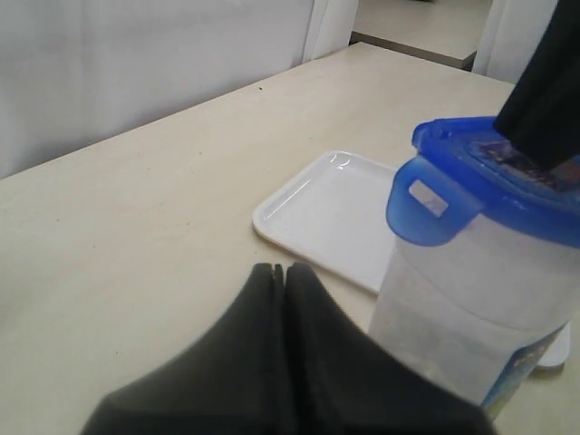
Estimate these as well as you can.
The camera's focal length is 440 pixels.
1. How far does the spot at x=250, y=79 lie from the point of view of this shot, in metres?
Approximately 0.724 m.
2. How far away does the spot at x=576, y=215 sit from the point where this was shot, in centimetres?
Somewhere near 13.5 cm.
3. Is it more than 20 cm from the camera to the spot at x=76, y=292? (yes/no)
yes
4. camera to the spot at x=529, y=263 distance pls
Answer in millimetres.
I'd estimate 145 mm.
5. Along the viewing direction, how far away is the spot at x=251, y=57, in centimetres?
70.3 cm from the camera.
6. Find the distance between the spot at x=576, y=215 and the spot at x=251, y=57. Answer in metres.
About 0.628 m apart.
